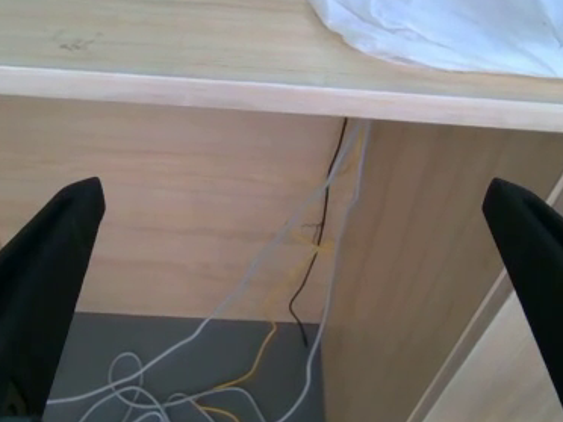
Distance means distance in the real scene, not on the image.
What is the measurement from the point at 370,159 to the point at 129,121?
0.455 meters

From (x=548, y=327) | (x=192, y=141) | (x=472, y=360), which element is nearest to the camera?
(x=548, y=327)

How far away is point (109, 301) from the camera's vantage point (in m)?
1.301

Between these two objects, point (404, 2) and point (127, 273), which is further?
point (127, 273)

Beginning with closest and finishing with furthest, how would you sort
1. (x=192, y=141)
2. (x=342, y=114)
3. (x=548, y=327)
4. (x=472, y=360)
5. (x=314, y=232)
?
1. (x=548, y=327)
2. (x=342, y=114)
3. (x=472, y=360)
4. (x=192, y=141)
5. (x=314, y=232)

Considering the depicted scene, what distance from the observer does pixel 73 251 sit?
11.4 centimetres

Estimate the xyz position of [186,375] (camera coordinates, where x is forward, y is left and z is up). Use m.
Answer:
(1.217, 0.232, -0.404)

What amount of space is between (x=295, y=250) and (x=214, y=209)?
0.685 ft

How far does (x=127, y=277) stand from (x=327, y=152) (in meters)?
0.605

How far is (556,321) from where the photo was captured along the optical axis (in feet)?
0.348

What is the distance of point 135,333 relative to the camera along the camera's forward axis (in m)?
1.283

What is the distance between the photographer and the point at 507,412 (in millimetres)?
609

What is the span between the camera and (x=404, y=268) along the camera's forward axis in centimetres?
71.9

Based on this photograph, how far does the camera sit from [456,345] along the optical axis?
21.61 inches

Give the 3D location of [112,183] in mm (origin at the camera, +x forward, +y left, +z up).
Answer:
(1029, 352, 57)

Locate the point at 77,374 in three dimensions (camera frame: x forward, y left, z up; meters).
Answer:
(1.208, 0.500, -0.402)

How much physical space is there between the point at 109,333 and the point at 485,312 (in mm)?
1038

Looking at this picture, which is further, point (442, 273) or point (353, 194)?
point (353, 194)

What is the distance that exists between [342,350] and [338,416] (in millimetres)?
142

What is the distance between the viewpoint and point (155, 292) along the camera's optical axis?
126.8 centimetres

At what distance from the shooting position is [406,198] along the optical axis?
28.62 inches

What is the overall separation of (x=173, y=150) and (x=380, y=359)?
1.778 feet

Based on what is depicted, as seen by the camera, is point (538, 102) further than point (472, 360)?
No
